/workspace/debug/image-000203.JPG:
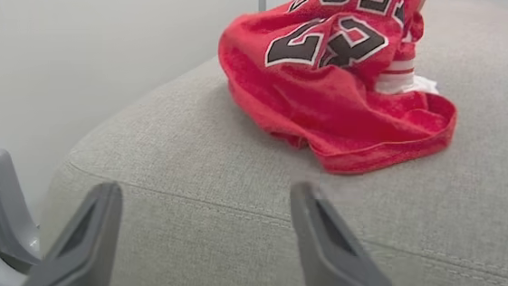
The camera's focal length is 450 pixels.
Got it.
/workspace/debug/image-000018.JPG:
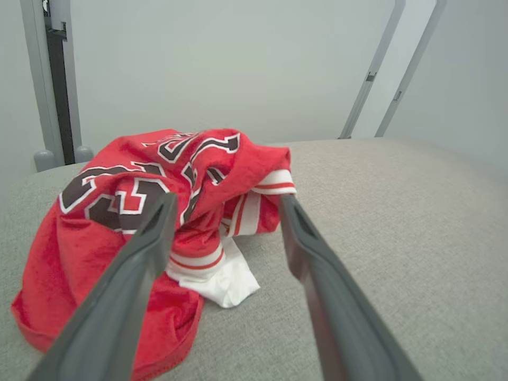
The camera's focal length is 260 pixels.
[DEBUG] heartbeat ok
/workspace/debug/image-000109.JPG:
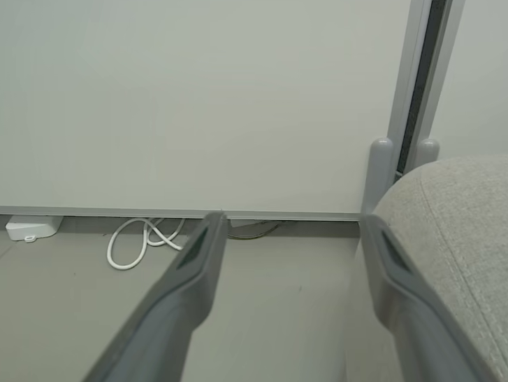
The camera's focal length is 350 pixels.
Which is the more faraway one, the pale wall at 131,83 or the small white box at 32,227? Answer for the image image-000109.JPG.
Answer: The small white box.
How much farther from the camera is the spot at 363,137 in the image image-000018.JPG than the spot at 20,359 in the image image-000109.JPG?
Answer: 25.9 in.
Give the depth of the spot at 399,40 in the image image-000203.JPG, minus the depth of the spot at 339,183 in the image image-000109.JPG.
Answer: -11.2 in.
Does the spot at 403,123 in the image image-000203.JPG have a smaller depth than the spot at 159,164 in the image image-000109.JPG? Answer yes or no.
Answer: Yes.
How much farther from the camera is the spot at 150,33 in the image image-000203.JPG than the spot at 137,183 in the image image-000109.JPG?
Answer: 9.9 in.
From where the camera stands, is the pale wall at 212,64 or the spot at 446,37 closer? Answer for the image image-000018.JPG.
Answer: The pale wall at 212,64.
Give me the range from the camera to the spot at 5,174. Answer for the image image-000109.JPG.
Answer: 27.6 in.
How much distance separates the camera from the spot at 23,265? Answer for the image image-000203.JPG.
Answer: 25.7 in.
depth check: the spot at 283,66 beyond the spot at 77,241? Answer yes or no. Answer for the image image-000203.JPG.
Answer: Yes.
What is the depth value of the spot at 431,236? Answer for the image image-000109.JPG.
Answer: 8.8 in.
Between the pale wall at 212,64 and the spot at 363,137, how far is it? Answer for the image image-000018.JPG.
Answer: 31.5 in.
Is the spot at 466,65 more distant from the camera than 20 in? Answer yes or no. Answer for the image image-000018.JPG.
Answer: Yes.
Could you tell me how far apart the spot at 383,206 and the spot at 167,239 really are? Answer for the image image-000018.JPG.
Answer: 13.6 in.
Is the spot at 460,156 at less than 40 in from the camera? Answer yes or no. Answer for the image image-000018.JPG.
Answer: Yes.
